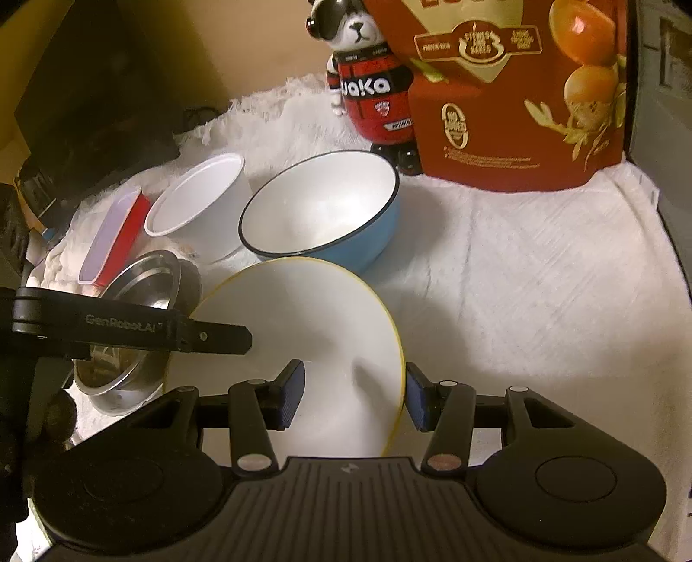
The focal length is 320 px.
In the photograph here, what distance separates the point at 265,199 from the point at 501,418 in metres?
0.278

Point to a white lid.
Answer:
(113, 233)

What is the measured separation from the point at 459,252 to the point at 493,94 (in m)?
0.145

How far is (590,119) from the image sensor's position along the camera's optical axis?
0.206m

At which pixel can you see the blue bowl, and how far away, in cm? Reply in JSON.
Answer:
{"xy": [320, 207], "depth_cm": 31.5}

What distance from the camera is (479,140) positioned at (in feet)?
0.853

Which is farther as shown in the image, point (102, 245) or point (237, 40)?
point (102, 245)

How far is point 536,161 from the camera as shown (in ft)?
0.828

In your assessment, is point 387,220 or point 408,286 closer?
point 387,220

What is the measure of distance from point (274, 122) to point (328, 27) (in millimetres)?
226

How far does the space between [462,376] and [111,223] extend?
0.582 meters

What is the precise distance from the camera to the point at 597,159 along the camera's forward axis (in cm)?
24.7

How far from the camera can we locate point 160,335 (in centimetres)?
12.9

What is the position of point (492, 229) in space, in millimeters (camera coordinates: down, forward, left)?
(-55, 270, -134)

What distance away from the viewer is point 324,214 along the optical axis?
1.041 ft

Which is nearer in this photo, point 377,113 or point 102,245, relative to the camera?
point 377,113

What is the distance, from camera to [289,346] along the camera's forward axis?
17.0 centimetres

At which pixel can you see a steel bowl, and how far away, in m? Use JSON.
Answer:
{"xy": [143, 281], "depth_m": 0.320}

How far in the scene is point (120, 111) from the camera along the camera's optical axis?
39.4cm

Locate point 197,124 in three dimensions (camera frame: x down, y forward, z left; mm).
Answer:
(-335, 538, 303)
